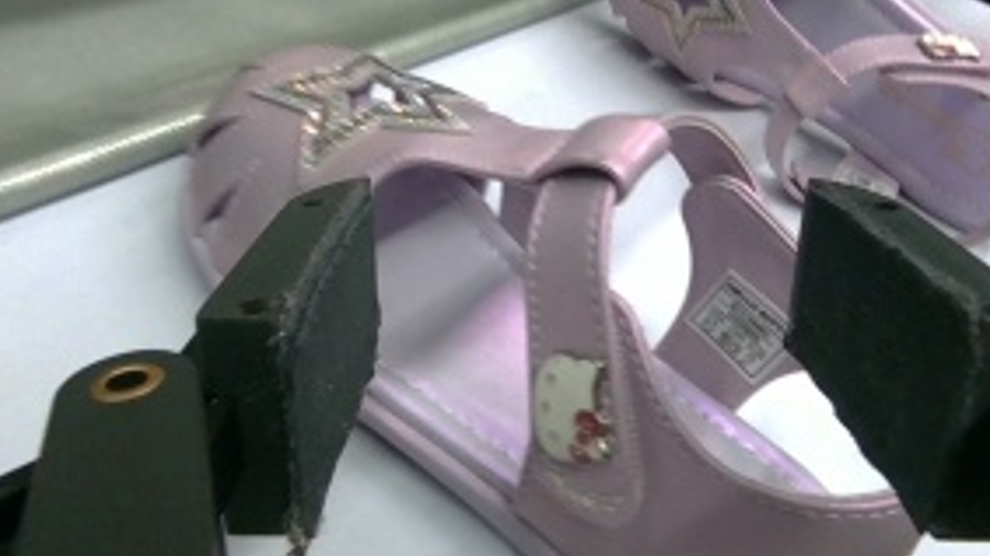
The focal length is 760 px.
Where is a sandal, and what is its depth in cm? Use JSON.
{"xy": [575, 424], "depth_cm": 11.1}
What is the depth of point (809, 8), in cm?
26.9
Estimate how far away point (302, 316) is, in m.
0.07
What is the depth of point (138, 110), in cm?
20.7
